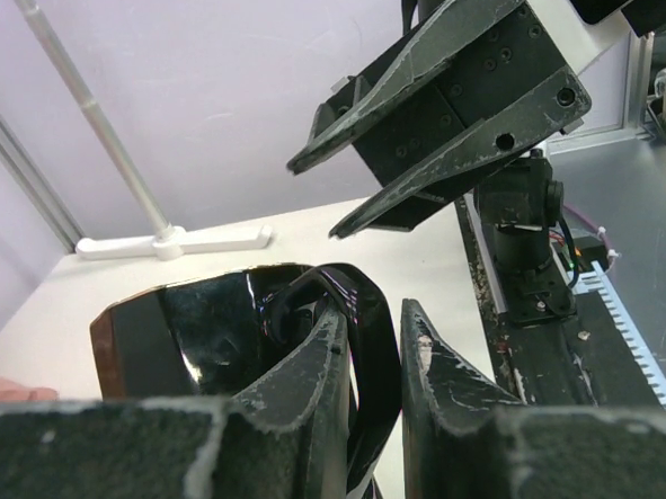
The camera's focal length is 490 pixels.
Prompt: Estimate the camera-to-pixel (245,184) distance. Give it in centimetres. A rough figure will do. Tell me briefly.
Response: The camera sees pixel (245,184) at a depth of 88 centimeters.

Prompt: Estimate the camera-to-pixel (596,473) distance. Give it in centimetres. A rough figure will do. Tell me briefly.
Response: The camera sees pixel (596,473) at a depth of 3 centimeters.

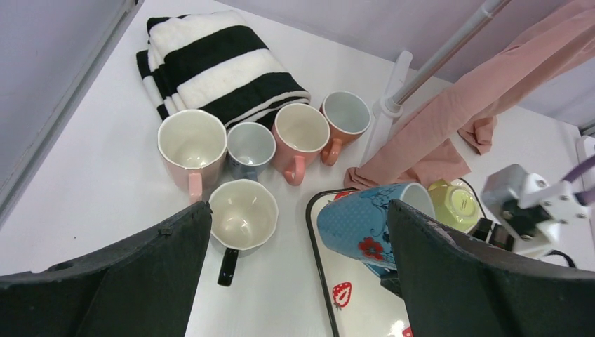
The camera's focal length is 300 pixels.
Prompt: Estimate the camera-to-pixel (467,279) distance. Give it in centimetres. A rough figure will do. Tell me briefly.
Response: The camera sees pixel (467,279) at a depth of 8 centimeters.

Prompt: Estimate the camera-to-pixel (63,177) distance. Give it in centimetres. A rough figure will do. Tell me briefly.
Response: The camera sees pixel (63,177) at a depth of 41 centimeters.

